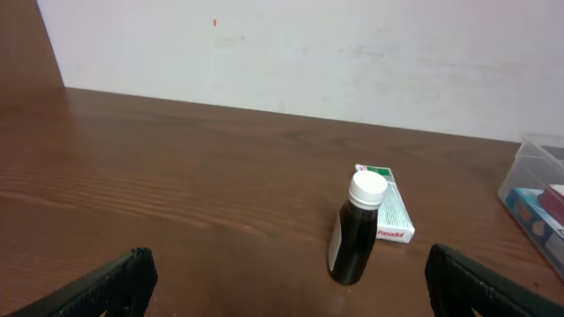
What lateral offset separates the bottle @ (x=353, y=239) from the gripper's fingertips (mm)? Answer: Right 60 mm.
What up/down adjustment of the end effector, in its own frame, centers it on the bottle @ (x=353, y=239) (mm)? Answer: Down 99 mm.
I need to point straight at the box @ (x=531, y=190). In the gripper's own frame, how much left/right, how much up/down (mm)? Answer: Right 321 mm; down 126 mm.
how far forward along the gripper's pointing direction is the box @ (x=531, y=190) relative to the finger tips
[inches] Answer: About 9.5 in.
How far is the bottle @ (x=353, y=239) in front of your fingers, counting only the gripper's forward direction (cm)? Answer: About 12.1 cm.
